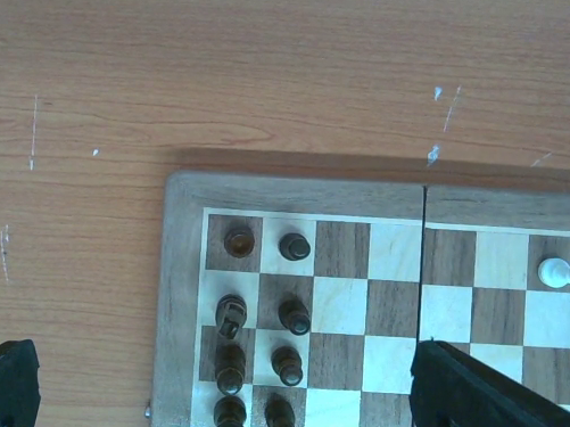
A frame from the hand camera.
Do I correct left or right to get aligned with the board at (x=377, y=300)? Right
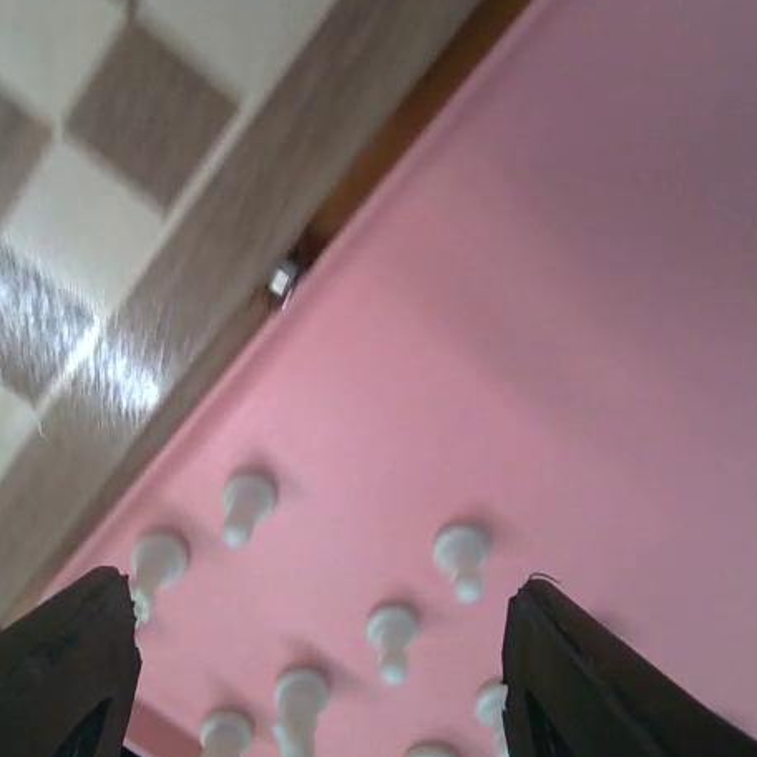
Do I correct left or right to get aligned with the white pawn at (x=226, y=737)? Left
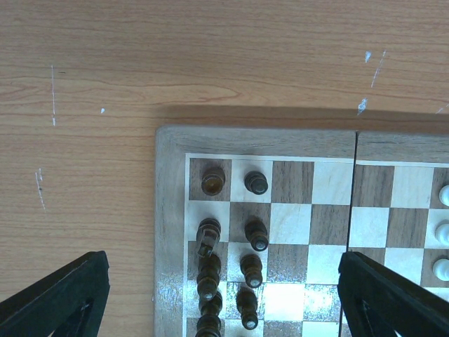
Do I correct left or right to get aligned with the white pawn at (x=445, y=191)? Right
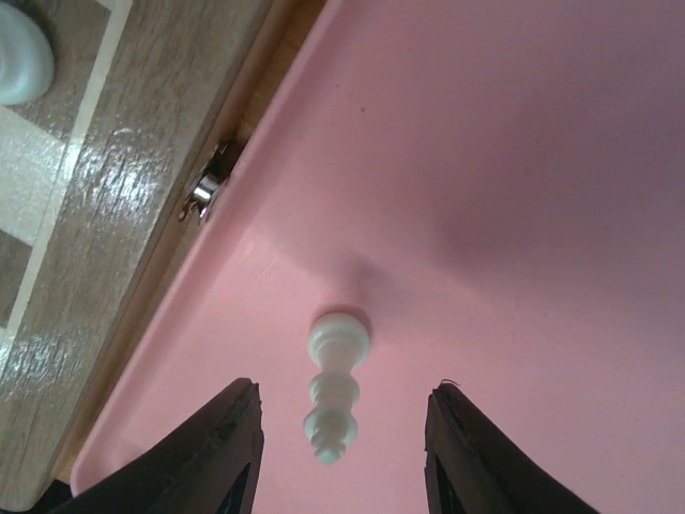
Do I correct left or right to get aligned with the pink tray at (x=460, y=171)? Right
